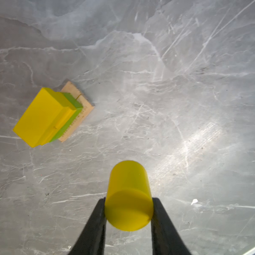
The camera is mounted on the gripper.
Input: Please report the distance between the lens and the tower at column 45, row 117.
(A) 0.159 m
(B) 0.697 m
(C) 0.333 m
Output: (A)
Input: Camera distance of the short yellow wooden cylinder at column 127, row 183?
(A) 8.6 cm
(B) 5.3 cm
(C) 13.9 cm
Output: (A)
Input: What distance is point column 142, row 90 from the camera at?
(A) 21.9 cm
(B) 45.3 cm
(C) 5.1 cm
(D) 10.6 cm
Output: (A)
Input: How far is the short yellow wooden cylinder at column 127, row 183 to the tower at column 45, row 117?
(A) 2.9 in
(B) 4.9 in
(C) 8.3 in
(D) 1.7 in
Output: (B)
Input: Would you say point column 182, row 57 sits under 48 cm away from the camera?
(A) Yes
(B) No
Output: (A)
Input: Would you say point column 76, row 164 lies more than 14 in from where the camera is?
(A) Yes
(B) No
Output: (B)
